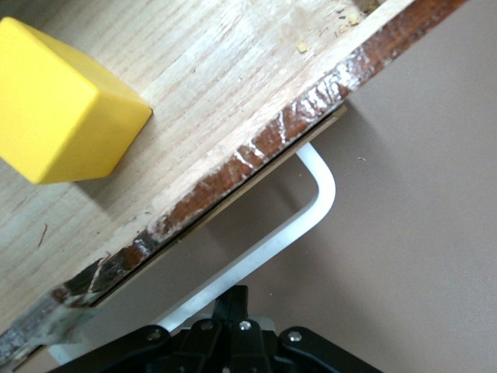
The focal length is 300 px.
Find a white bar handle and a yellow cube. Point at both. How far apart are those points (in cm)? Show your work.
White bar handle: at (311, 210), depth ≈ 12.9 cm
Yellow cube: at (62, 109), depth ≈ 12.0 cm
Offset across the image ≈ 11.0 cm
Depth offset = 12.9 − 12.0 = 0.9 cm
Total distance = √(offset across the image² + depth offset²) = √(11.0² + 0.9²) = 11.0 cm
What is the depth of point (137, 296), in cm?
30.9
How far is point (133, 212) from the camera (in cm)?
17.3
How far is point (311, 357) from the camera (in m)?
0.097
